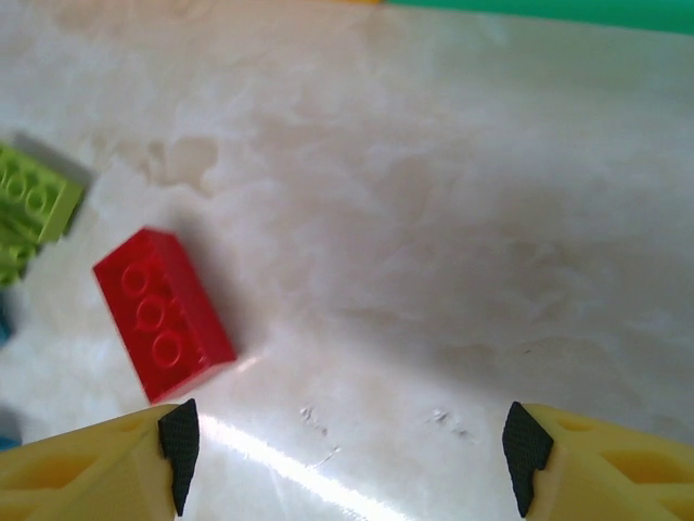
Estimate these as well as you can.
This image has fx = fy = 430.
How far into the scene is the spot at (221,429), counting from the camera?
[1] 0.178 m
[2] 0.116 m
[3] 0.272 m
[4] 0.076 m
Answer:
[1]
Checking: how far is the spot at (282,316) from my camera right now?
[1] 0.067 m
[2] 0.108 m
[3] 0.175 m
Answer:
[3]
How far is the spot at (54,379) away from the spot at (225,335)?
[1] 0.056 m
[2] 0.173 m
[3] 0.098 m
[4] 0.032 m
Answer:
[3]
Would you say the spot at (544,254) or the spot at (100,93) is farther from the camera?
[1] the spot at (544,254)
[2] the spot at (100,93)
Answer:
[2]
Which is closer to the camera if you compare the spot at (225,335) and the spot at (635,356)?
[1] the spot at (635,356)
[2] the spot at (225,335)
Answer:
[1]
